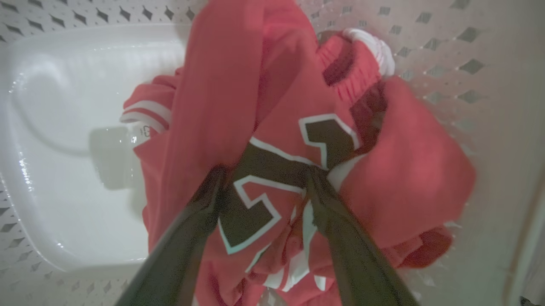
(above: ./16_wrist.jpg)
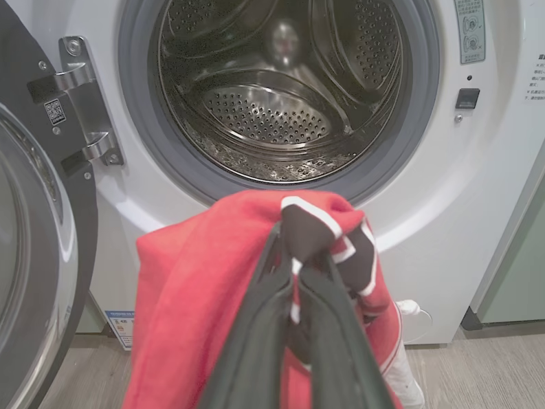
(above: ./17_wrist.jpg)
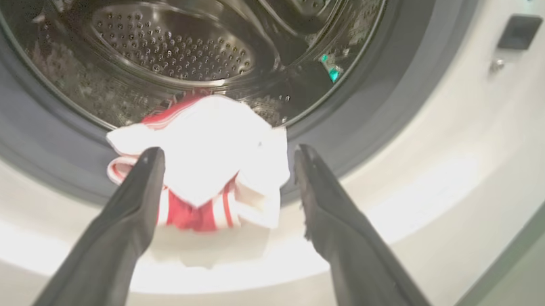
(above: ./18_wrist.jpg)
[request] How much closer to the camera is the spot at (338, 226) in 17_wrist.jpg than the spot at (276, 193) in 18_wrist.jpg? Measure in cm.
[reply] 14.4
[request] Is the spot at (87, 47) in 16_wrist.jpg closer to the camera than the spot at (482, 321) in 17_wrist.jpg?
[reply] yep
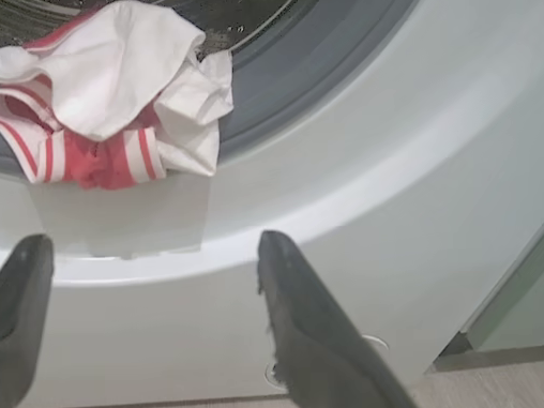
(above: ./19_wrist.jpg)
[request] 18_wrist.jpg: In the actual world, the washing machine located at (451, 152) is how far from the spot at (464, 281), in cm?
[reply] 19.0
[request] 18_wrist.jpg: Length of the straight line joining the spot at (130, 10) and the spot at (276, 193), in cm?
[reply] 41.6
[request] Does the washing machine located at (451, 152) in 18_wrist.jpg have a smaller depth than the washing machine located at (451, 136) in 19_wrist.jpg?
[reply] yep
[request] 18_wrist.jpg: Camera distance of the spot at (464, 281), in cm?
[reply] 38.9
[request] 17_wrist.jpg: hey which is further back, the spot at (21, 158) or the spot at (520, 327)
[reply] spot at (520, 327)
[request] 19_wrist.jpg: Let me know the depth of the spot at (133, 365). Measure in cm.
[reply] 45.1
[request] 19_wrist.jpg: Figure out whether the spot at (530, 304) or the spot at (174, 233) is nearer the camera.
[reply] spot at (174, 233)
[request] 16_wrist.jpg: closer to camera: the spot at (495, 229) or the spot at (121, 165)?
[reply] spot at (495, 229)
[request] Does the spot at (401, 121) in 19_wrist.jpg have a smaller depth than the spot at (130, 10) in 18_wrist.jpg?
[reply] yep
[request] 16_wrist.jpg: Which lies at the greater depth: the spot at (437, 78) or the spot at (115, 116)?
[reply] spot at (115, 116)
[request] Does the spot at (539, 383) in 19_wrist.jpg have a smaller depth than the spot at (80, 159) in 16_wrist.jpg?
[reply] nope
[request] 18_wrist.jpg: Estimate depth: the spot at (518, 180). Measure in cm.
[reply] 28.4
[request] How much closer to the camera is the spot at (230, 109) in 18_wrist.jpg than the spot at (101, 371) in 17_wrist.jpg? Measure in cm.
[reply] 39.9
